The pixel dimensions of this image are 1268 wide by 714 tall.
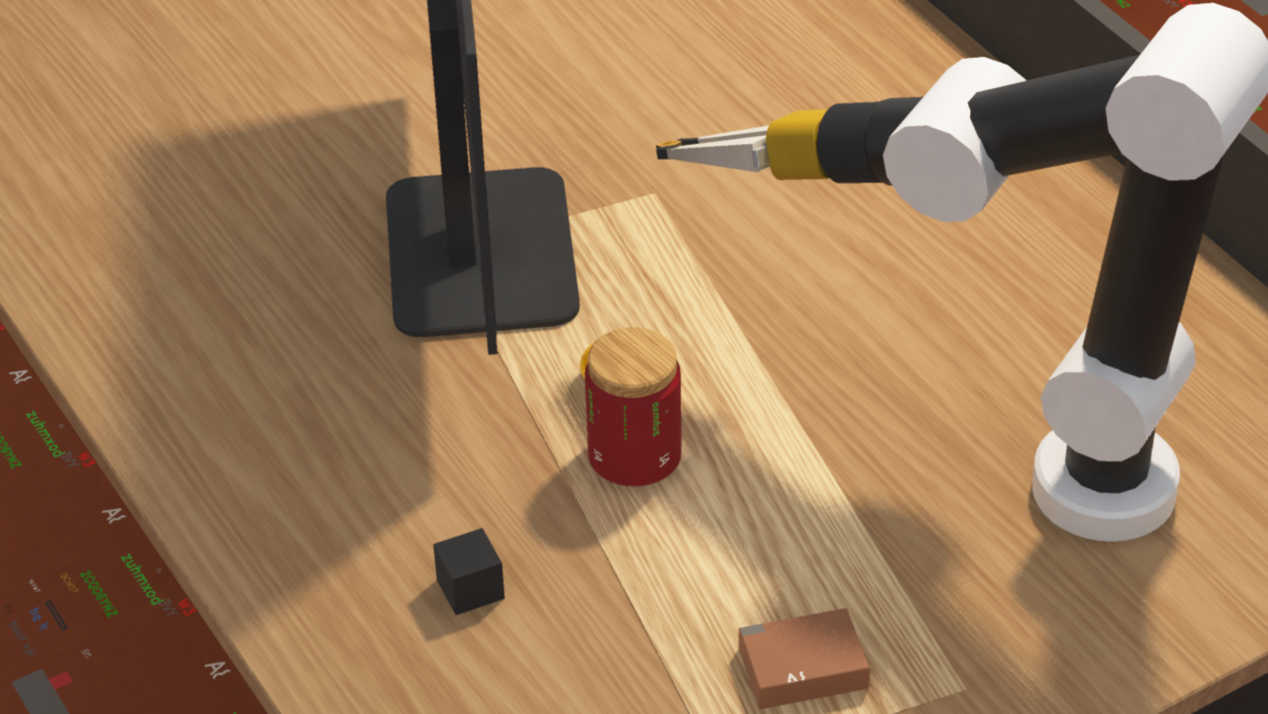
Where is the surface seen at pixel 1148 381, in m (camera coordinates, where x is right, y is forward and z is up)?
(0.412, 2.285, -0.020)

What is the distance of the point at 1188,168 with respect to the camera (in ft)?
6.864

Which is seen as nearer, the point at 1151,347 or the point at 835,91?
the point at 1151,347

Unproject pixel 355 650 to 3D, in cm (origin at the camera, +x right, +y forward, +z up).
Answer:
(-22.5, 231.1, -23.7)

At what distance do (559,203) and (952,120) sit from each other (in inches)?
22.57

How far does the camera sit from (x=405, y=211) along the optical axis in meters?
2.692

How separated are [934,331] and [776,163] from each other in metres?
0.303

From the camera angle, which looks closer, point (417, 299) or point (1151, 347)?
point (1151, 347)

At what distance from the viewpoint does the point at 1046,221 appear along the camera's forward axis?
2.681m

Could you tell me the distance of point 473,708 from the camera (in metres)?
2.264

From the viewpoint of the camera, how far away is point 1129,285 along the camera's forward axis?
221.5 centimetres

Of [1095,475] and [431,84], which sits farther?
[431,84]

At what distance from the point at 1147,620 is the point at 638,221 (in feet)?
2.137

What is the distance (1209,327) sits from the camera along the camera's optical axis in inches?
101.20

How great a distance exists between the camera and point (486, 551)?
2.328m

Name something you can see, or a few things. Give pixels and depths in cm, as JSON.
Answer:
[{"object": "cube", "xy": [469, 571], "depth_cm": 231.3}, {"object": "box", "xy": [803, 658], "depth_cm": 225.9}]

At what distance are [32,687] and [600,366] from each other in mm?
1023

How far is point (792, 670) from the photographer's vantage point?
2.251 m
